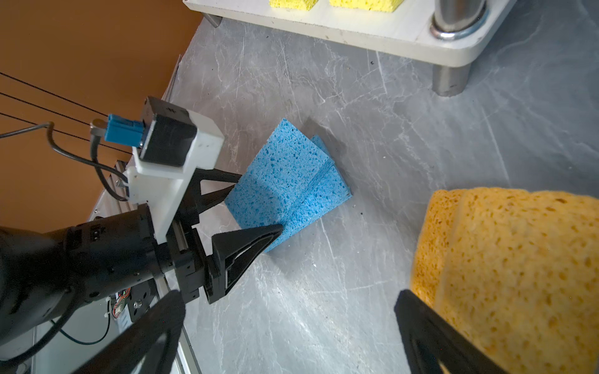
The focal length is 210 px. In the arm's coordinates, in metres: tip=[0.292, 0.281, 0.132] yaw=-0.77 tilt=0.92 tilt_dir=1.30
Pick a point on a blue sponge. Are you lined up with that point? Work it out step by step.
Blue sponge: at (290, 165)
Spot straight below the gripper: (359, 276)
Offset right in the image: about -0.053 m
Offset up in the image: about 0.102 m
Image right, in the arm's axes = (cos(yaw), sin(yaw)) = (cos(-0.77), sin(-0.77)) = (0.718, -0.696)
Image up, in the arm's axes = (-sin(yaw), cos(yaw)) = (0.696, 0.718)
Move = offset right * image right + offset up * image up = -0.053 * (0.718, -0.696) + 0.102 * (0.696, 0.718) = (0.033, 0.110) m
New position = tip + move = (0.292, 0.281) + (0.033, 0.110) = (0.325, 0.391) m
Distance to move = sqrt(0.033^2 + 0.110^2) = 0.115 m
Lined up (within 0.02 m)? 0.115 >= 0.02, so no
